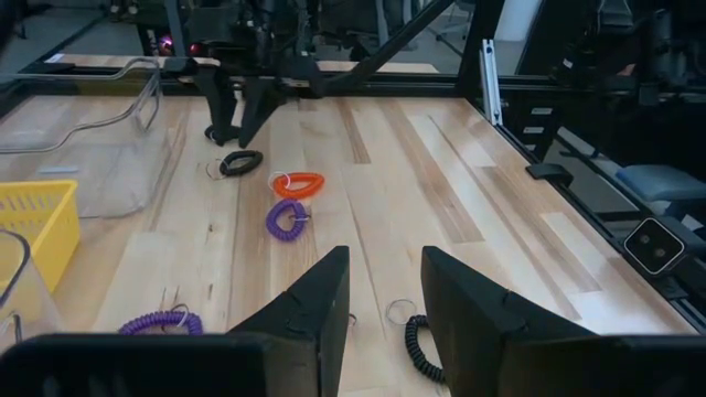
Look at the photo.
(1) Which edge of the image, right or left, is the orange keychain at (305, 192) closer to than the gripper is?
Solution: Left
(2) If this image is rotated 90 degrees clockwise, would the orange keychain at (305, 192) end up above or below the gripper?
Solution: Above
